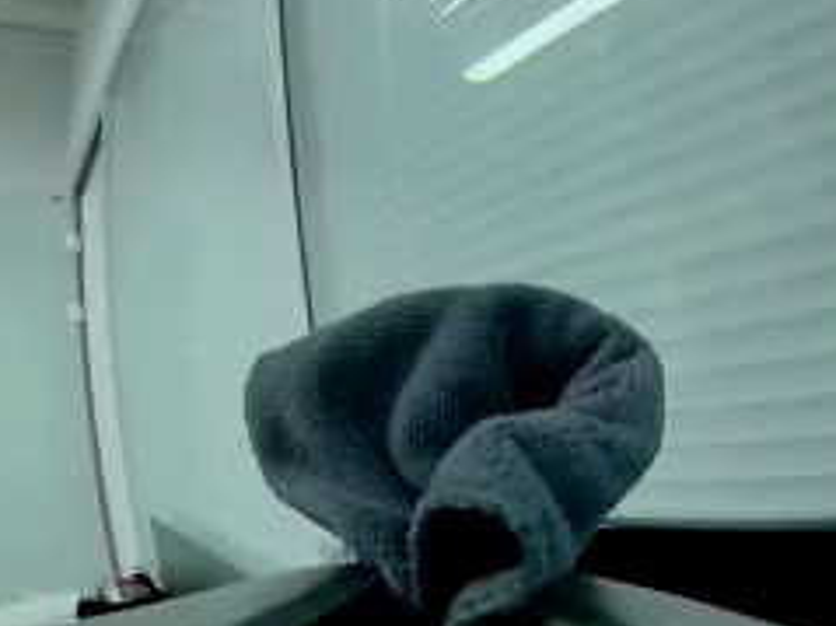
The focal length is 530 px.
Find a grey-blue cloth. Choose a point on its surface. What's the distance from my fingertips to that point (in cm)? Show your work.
Where the fingertips would meet: at (404, 552), depth ≈ 10.7 cm
Grey-blue cloth: at (526, 428), depth ≈ 9.9 cm
Forward = object depth − fingertip depth = 9.9 − 10.7 = -0.8 cm
Right of the fingertips ≈ 2.4 cm
Down from the fingertips ≈ -2.9 cm
Distance = √(forward² + right² + down²) = √((-0.8)² + 2.4² + (-2.9)²) = 3.8 cm
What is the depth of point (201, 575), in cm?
91.2
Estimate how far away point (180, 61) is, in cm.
100.4
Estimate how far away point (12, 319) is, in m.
2.08
